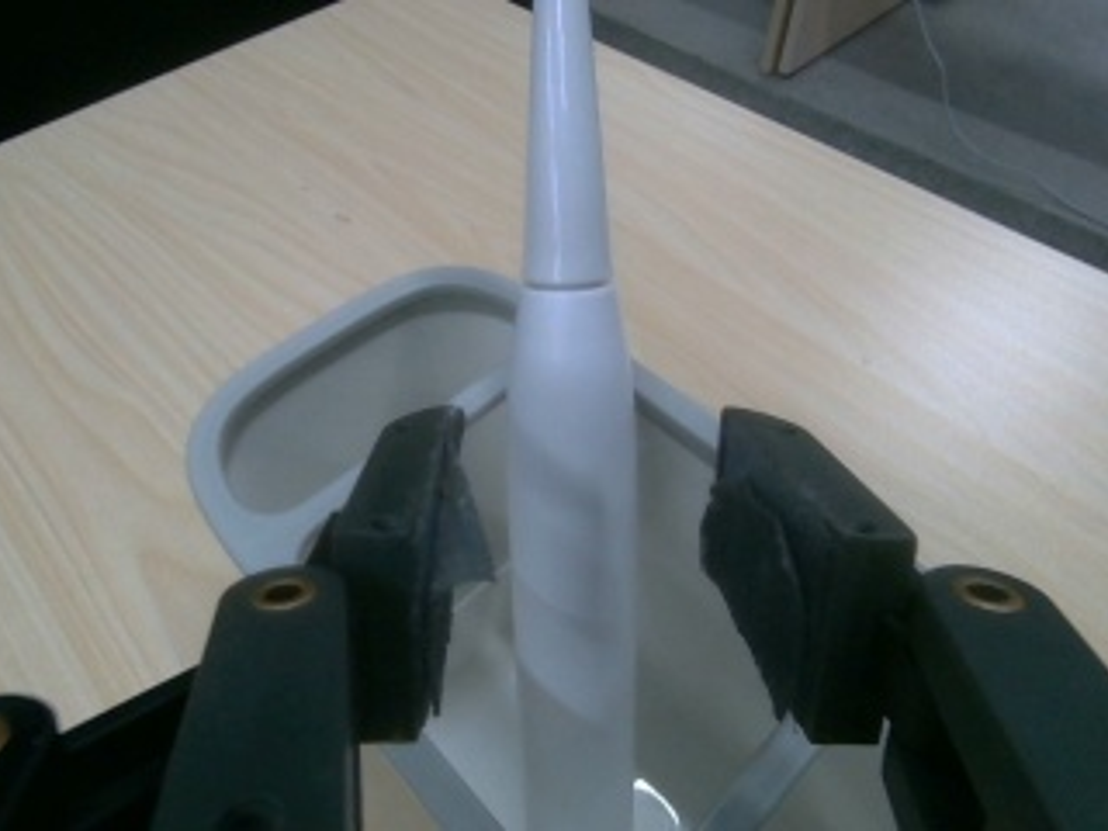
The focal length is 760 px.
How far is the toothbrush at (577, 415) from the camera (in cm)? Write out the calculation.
Real size ≈ 1.8 cm
Opposite edges: (510, 415), (635, 415)
Apparent size = 635 − 510 = 125 px
Distance = focal length × real size ÷ apparent size = 760 × 1.8 ÷ 125 = 10.9 cm
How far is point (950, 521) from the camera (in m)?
0.246
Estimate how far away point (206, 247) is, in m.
0.335
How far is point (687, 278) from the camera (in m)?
0.315
